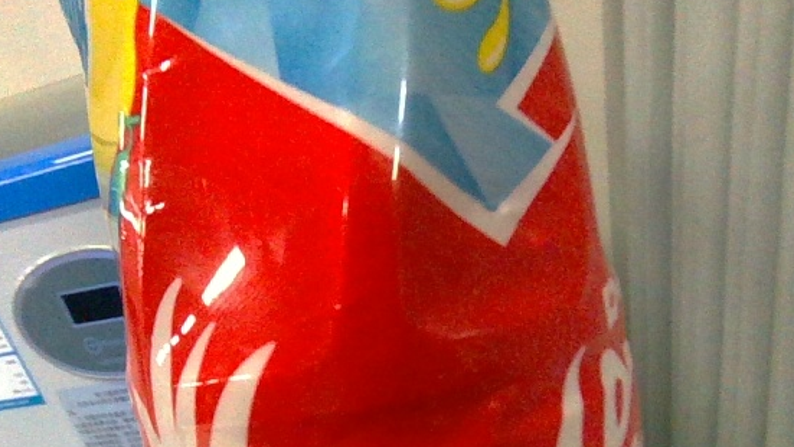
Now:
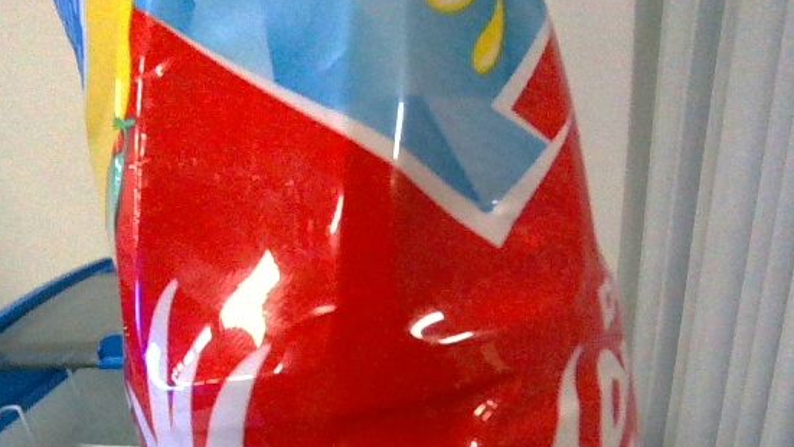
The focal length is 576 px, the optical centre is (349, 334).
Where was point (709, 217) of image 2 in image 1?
[695, 166]
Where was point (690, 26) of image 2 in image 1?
out of view
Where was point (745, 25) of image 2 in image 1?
out of view
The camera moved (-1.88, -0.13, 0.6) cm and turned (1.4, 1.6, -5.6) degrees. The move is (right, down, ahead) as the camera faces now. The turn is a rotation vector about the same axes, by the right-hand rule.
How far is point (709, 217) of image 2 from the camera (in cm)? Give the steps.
Same point in image 1: (695, 166)
Lens distortion: small
Corrected for the turn = (695, 166) rotated by (-1.4, -1.6, 5.6) degrees = (685, 217)
Shift in x = 685 − 709 = -24 px
Pixels from centre = 685 − 349 = 336 px
Depth = (focal length × move right − pixels from centre × move ahead) / shift = (576 × (-1.88) − 336 × 0.6) / (-24) = (-1082.88 − 201.6) / (-24) = -1284.48 / (-24) = 53.5 cm
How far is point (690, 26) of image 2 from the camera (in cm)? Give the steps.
Same point in image 1: out of view, so can't triangulate
Estimated depth ≈ 51.0 cm
